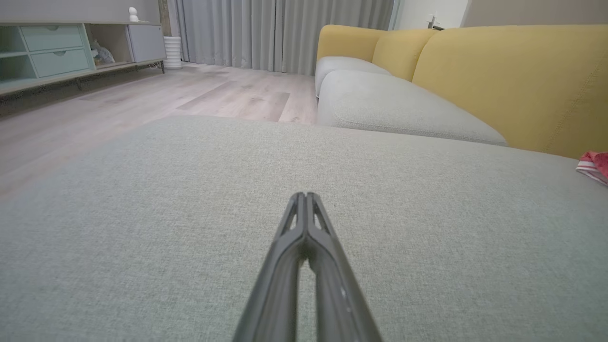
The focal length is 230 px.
Question: Compared with the point at [118, 123], is the point at [410, 180] closer to the camera? Answer yes or no.
Answer: yes

Question: Find the depth of the point at [160, 300]. Give it in centimeters.
Answer: 15

Question: Not the pixel distance, the real one: how far is the point at [471, 107] from the point at [118, 123], in centimeters?
Answer: 179

Question: Camera-wise, the point at [529, 136] or the point at [471, 107], which is closer?
Answer: point at [529, 136]

Question: How do the point at [525, 164] and the point at [150, 43] compare, which is closer to the camera?
Answer: point at [525, 164]

